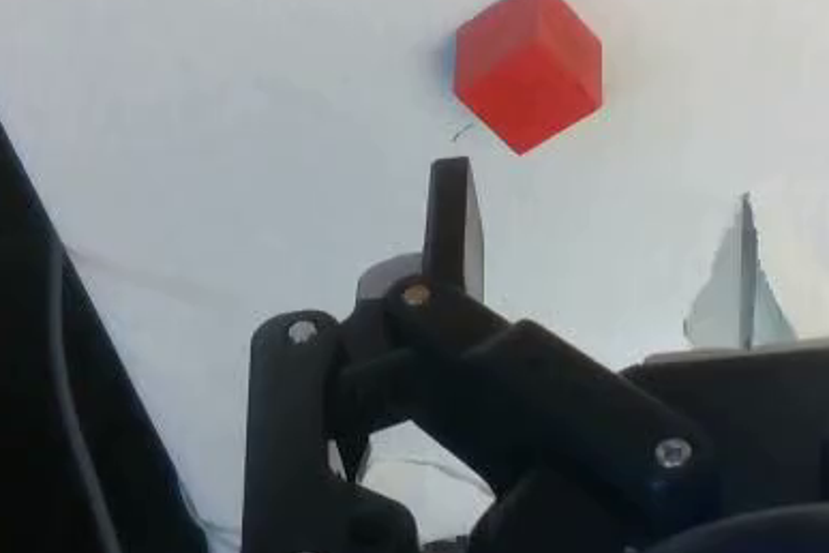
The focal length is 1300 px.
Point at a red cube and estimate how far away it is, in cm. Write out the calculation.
Pixel: (530, 63)
Opposite edges: (487, 10), (569, 126)
Span in pixels = sqrt((569 - 487)^2 + (126 - 10)^2) = 142 px
Actual span: about 6.6 cm
Distance from the camera = focal length * actual span / span in pixels = 1300 * 6.6 / 142 = 60.4 cm
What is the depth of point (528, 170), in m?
0.686
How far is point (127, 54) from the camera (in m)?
0.636
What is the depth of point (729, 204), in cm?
70.1
